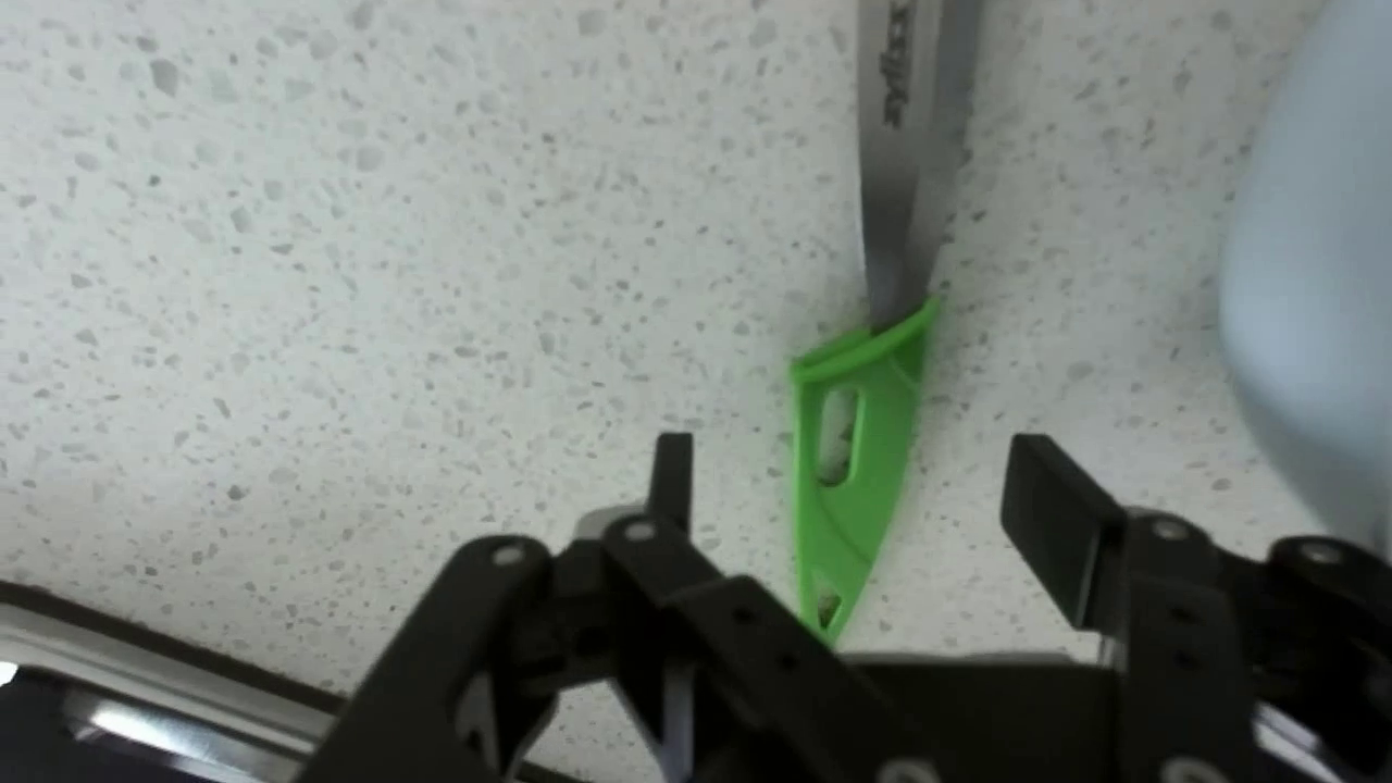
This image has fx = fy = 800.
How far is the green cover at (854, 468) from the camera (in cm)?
18.9
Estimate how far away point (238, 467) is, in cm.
17.4
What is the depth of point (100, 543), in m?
0.183
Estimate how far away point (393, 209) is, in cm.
14.8
